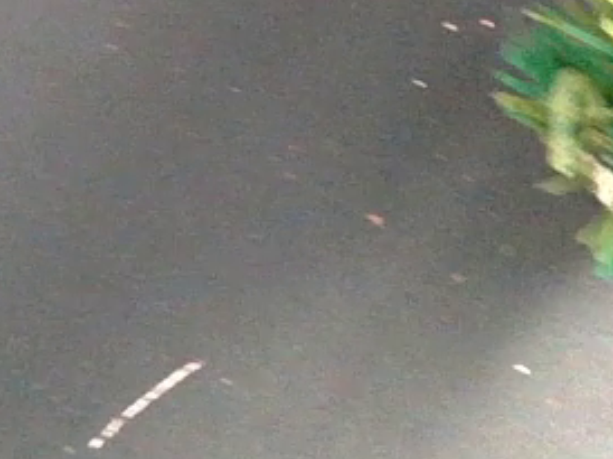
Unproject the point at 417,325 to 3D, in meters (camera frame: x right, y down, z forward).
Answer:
(0.033, 0.029, 0.273)

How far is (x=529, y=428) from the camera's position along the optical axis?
268 millimetres

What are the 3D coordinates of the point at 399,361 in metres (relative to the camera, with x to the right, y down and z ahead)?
(0.028, 0.040, 0.271)

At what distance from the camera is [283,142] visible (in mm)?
283

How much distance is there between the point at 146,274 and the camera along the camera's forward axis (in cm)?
27.5

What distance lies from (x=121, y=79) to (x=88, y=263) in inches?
2.43

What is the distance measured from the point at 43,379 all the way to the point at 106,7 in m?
0.12

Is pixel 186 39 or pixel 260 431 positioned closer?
pixel 260 431

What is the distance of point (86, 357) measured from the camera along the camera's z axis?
0.27 metres

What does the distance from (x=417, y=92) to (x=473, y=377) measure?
0.09 metres

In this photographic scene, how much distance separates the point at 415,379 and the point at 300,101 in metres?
0.09

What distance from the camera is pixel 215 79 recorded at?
0.29 metres

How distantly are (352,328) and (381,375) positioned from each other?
0.054 ft

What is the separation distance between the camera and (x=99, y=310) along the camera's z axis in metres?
0.27

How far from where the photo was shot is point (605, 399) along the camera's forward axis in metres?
0.27

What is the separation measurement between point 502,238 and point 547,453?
6.5 cm

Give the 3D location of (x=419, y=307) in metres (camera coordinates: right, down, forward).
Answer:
(0.034, 0.024, 0.274)

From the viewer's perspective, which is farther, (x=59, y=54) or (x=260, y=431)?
(x=59, y=54)

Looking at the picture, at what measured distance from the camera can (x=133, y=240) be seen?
277 millimetres

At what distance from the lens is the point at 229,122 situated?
28.4 centimetres
